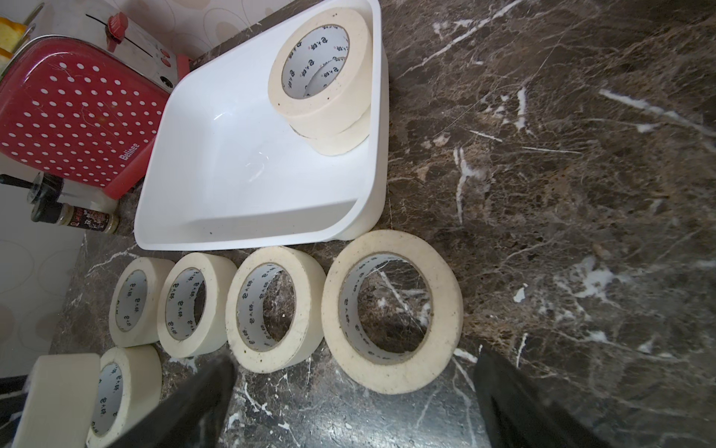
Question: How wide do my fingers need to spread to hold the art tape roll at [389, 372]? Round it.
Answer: approximately 11 cm

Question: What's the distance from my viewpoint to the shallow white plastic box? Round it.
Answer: approximately 37 cm

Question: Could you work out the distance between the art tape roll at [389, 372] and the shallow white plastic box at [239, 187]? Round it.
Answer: approximately 31 cm

